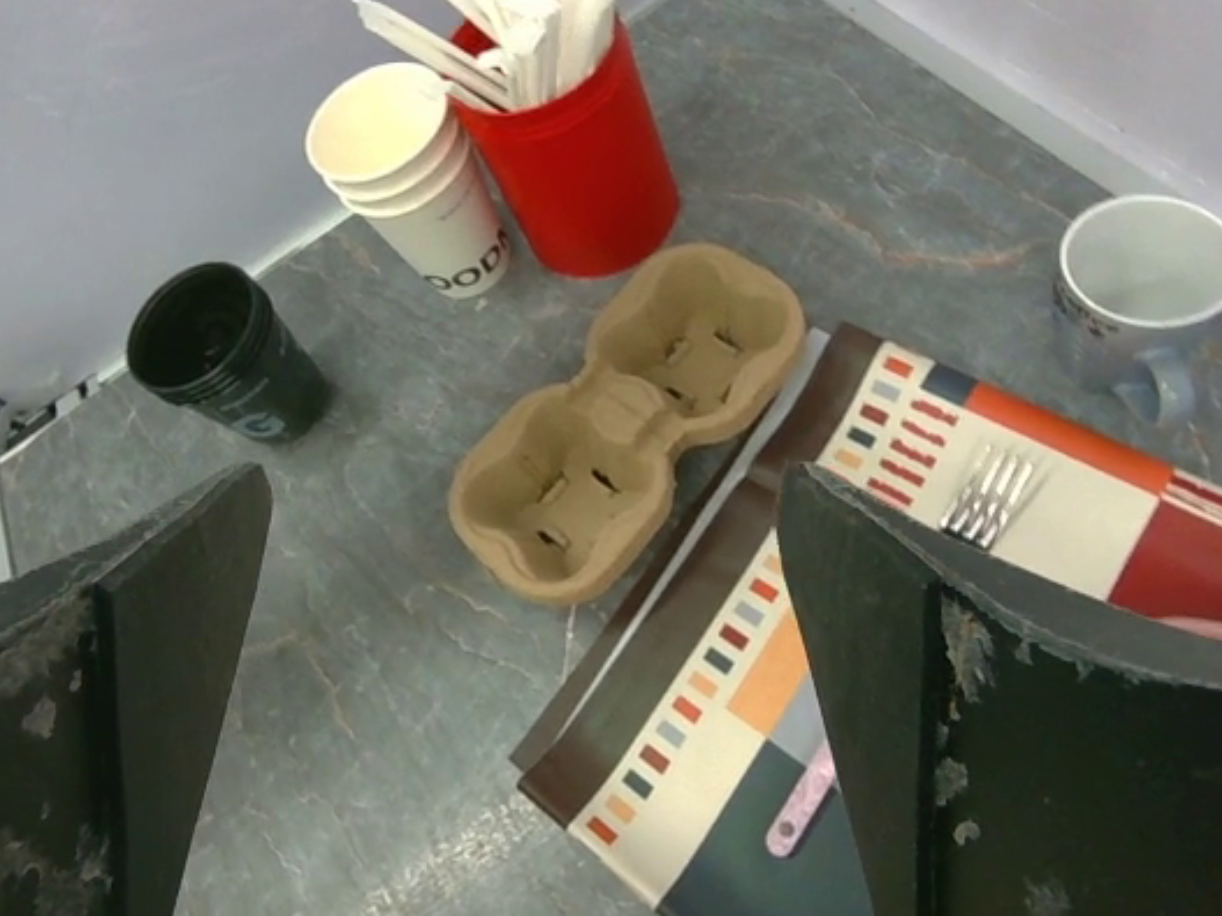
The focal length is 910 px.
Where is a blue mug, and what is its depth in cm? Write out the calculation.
Position in the image: (1148, 265)
Edges: (1103, 389), (1178, 199)
Size in the image = √((1178 - 1103)² + (389 - 199)²) = 204 px
Actual size ≈ 9.3 cm
Distance = focal length × actual size / size in the image = 910 × 9.3 / 204 = 41.5 cm
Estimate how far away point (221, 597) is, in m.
0.128
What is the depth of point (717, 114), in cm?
62.9
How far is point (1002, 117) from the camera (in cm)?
55.5
